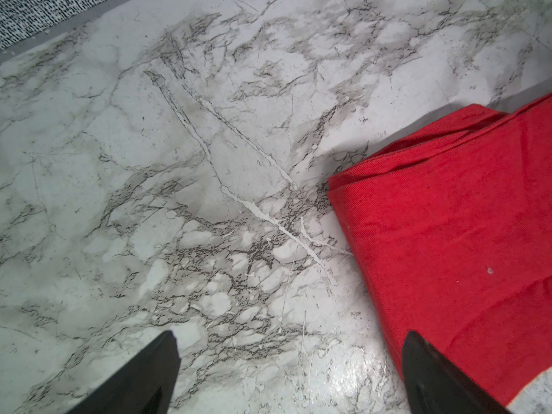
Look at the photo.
which way to nudge the arm for the marble seen at (147, 148), left or right
Answer in a sentence.
For the marble seen at (147, 148), it's left.

How far away along the pointing direction is the marble seen at (147, 148) from the gripper fingertips? (in inches) Tell me briefly.
7.4 in.

